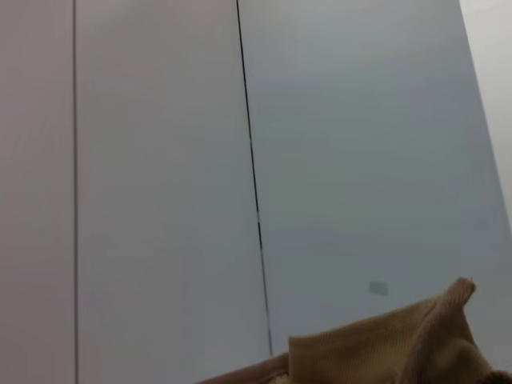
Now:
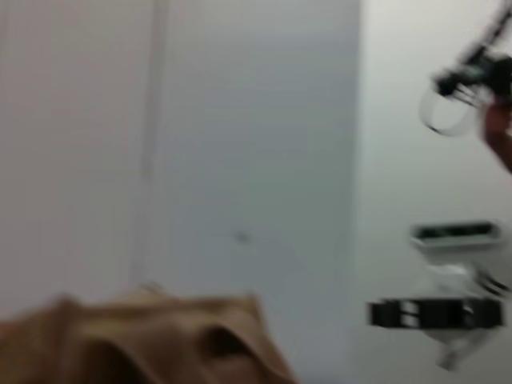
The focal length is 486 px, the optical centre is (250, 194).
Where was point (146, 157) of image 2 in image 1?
[260, 210]
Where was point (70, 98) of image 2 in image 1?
[172, 157]
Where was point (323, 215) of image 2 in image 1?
[474, 245]
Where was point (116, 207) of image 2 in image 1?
[234, 264]
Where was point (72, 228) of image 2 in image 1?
[189, 289]
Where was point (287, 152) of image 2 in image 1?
[414, 178]
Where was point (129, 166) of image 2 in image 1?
[243, 221]
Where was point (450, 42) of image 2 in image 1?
out of view
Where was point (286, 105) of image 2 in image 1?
[403, 127]
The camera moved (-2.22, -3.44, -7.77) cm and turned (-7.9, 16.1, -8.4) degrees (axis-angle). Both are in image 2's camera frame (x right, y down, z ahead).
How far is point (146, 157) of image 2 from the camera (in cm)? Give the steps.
In image 1: (260, 210)
Lens distortion: small
Without the rotation = (260, 210) rotated by (7.9, -16.1, 8.4) degrees = (123, 133)
Parallax in y = 133 - 157 = -24 px
Pixels from centre = 133 - 194 = -61 px
Depth = (focal length * move down - pixels from centre * move ahead) / parallax = (486 * (-3.44) - (-61) * (-7.77)) / (-24) = (-1671.84 - 473.97) / (-24) = -2145.81 / (-24) = 89.4 cm
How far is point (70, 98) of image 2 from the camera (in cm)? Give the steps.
In image 1: (172, 157)
Lens distortion: small
Without the rotation = (172, 157) rotated by (7.9, -16.1, 8.4) degrees = (30, 58)
Parallax in x = 30 - 70 = -40 px
Pixels from centre = 30 - 250 = -220 px
Depth = (focal length * move right - pixels from centre * move ahead) / parallax = (486 * (-2.22) - (-220) * (-7.77)) / (-40) = (-1078.92 - 1709.4) / (-40) = -2788.32 / (-40) = 69.7 cm
